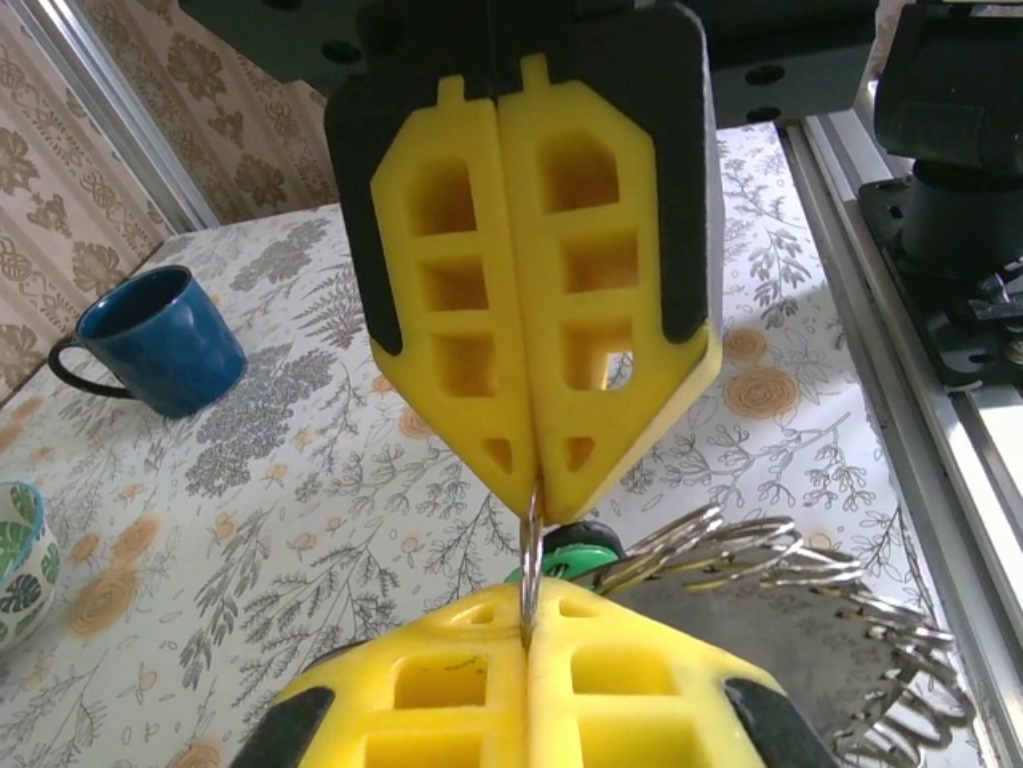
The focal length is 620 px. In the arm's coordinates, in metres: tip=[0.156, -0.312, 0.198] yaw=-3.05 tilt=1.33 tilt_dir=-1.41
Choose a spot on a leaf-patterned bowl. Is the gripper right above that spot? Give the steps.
Leaf-patterned bowl: pixel (29, 556)
Spot straight below the gripper: (528, 613)
Offset right in the image ≈ -0.314 m
Offset up in the image ≈ 0.147 m
Image right, in the arm's axes = (cos(yaw), sin(yaw)) = (cos(-3.05), sin(-3.05)) = (-0.996, -0.091)
Image up, in the arm's axes = (-sin(yaw), cos(yaw)) = (0.091, -0.996)
Move = offset right * image right + offset up * image up = -0.314 * (-0.996, -0.091) + 0.147 * (0.091, -0.996) = (0.326, -0.118) m
Target = tip + move = (0.156, -0.312) + (0.326, -0.118) = (0.482, -0.430) m
Distance to move = sqrt(0.326^2 + (-0.118)^2) = 0.347 m
Lined up (within 0.02 m)? 0.347 >= 0.02, so no
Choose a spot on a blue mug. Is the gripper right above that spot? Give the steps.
Blue mug: pixel (157, 332)
Spot straight below the gripper: (528, 613)
Offset right in the image ≈ -0.286 m
Offset up in the image ≈ 0.301 m
Image right, in the arm's axes = (cos(yaw), sin(yaw)) = (cos(-3.05), sin(-3.05)) = (-0.996, -0.091)
Image up, in the arm's axes = (-sin(yaw), cos(yaw)) = (0.091, -0.996)
Move = offset right * image right + offset up * image up = -0.286 * (-0.996, -0.091) + 0.301 * (0.091, -0.996) = (0.312, -0.274) m
Target = tip + move = (0.156, -0.312) + (0.312, -0.274) = (0.468, -0.586) m
Distance to move = sqrt(0.312^2 + (-0.274)^2) = 0.415 m
Lined up (within 0.02 m)? 0.415 >= 0.02, so no
